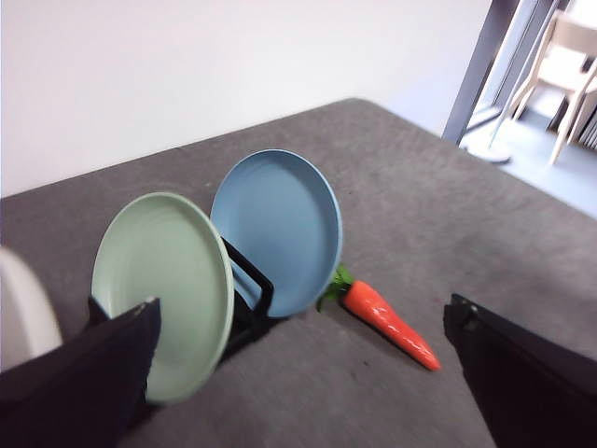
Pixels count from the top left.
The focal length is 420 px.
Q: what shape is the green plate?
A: it's round, though it looks oval from this angle.
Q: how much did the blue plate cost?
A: can't tell from a photo
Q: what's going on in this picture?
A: a few plates stand upright in a black rack on a dark grey surface, with a carrot lying next to them and a pale chair in the background.
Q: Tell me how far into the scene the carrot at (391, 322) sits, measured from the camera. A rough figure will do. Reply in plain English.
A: I'd estimate 54cm.
